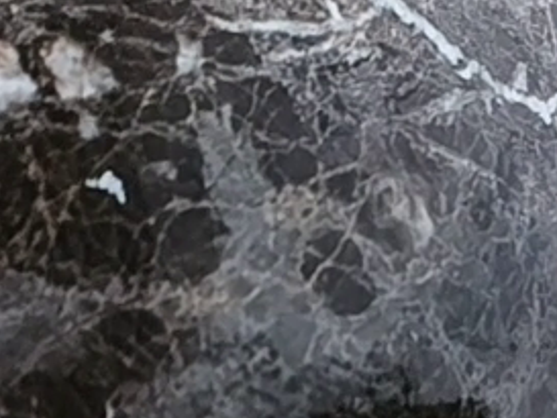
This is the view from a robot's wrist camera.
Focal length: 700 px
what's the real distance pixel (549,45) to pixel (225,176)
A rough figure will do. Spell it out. Fifteen centimetres.
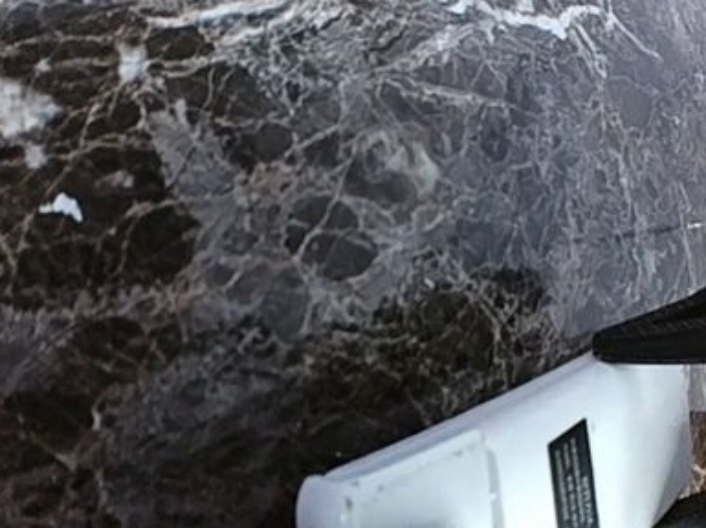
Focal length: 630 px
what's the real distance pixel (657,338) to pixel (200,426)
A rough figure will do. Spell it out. Ten centimetres.
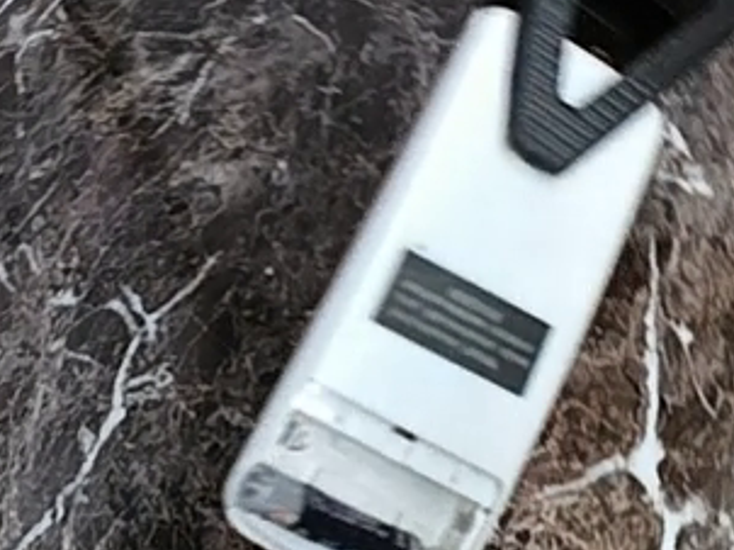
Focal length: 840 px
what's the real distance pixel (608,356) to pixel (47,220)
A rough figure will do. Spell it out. Twenty-eight centimetres.
